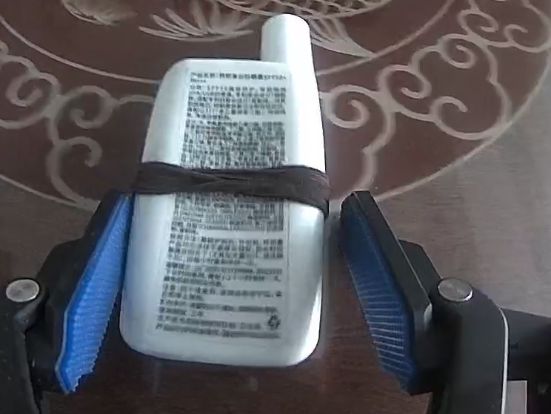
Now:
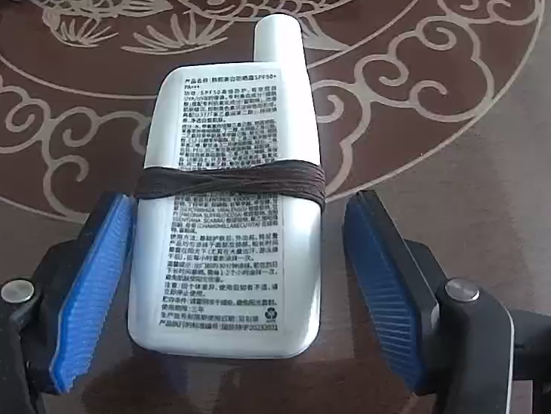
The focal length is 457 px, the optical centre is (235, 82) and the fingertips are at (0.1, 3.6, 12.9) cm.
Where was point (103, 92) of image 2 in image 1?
[118, 73]
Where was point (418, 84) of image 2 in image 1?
[438, 99]
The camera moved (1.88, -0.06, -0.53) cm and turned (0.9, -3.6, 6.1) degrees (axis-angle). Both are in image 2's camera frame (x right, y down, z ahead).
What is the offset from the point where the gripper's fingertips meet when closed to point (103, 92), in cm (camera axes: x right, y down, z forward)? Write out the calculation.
Match in image 1: (118, 73)
Lens distortion: small
With the camera's turn undone = (118, 73) rotated by (-0.9, 3.6, -6.1) degrees = (148, 91)
Shift in x = 148 - 103 = 45 px
Pixels from centre = 148 - 235 = -87 px
Depth = (focal length * move right - pixels from centre * move ahead) / shift = (457 * 1.88 - (-87) * (-0.53)) / 45 = (859.16 - 46.11) / 45 = 813.05 / 45 = 18.1 cm
Right of the camera ≈ -5.4 cm
Down from the camera ≈ 0.4 cm
Offset = (right, down, depth) - fingertips = (-5.4, 0.4, 18.1) - (0.1, 3.6, 12.9) = (-5.5, -3.2, 5.2) cm
Between the fingers? no
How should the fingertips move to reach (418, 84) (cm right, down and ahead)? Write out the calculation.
Match in image 1: (438, 99)
Lens distortion: too large to triangulate
Depth ≈ 15.9 cm
Right of the camera ≈ 6.7 cm
Down from the camera ≈ 0.1 cm
Offset = (right, down, depth) - fingertips = (6.7, 0.1, 15.9) - (0.1, 3.6, 12.9) = (6.6, -3.5, 3.0) cm
Between the fingers? no
